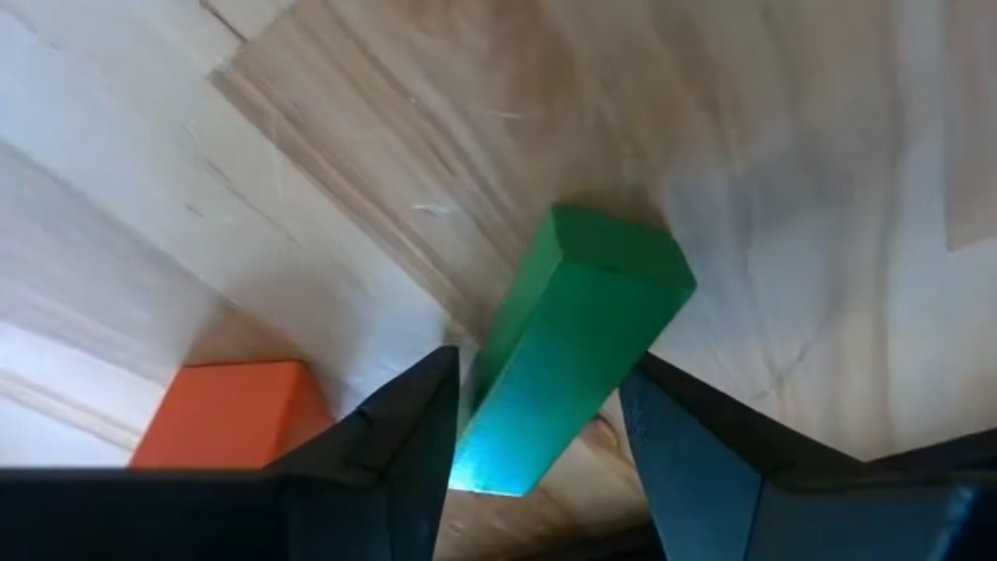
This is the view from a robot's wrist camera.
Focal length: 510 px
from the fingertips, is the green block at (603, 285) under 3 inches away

Yep.

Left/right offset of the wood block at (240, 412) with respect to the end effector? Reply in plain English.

The TCP must translate sideways to align with the wood block at (240, 412), by 6.3 centimetres left.

